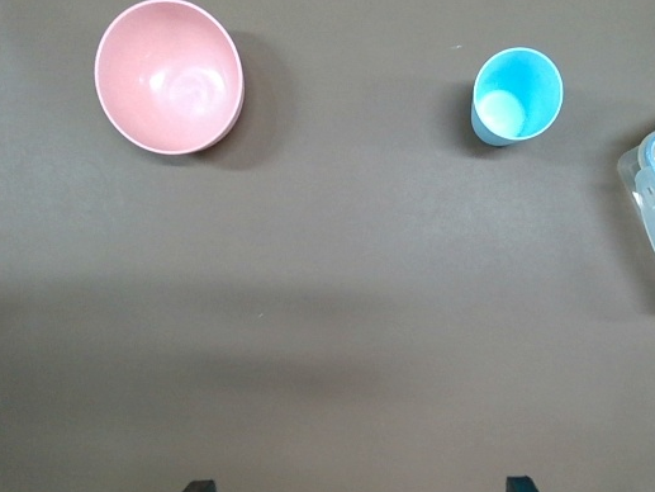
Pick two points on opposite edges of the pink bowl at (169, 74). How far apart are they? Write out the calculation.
Physical span ≈ 13.2 cm
Edge pixels: (95, 76), (242, 76)
Span in the image = 242 - 95 = 147 px
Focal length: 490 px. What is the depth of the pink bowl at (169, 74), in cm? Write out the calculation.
Distance from the camera = focal length * physical span / span in the image = 490 * 13.2 / 147 = 44.0 cm
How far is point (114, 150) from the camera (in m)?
0.50
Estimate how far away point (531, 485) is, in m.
0.14
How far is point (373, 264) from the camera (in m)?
0.52
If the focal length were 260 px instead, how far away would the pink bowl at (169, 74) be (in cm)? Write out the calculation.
Distance from the camera = focal length * physical span / span in the image = 260 * 13.2 / 147 = 23.3 cm
